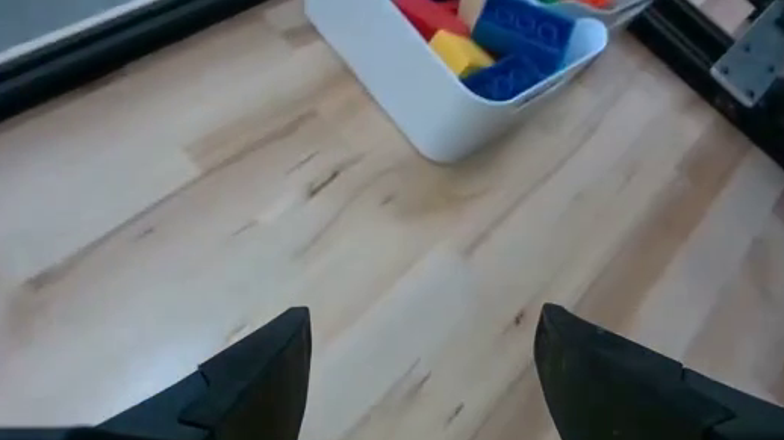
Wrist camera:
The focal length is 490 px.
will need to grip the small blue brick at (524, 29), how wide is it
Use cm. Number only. 3.4
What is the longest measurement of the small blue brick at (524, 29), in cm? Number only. 6.3
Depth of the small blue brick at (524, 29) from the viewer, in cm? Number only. 33.5
